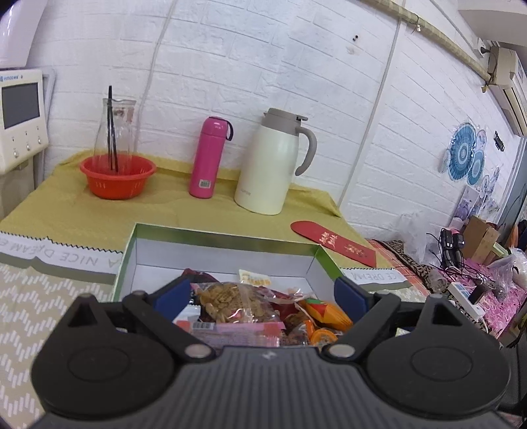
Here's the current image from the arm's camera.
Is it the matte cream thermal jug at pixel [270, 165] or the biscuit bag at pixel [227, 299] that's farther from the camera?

The matte cream thermal jug sits farther back.

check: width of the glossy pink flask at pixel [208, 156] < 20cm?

yes

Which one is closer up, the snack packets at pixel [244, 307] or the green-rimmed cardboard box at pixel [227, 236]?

The snack packets is closest.

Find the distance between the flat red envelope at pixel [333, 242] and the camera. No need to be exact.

I'd say 58cm.

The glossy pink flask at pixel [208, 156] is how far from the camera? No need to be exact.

55cm, roughly.

